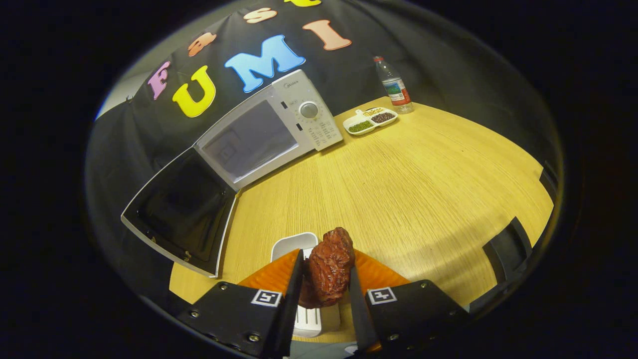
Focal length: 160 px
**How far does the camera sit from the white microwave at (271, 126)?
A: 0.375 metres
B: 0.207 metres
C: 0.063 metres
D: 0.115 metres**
A

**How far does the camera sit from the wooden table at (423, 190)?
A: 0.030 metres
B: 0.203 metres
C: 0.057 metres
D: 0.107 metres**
B

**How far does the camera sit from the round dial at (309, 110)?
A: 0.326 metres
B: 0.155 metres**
A

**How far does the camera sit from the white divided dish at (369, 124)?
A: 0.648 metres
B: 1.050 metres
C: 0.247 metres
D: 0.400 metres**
D

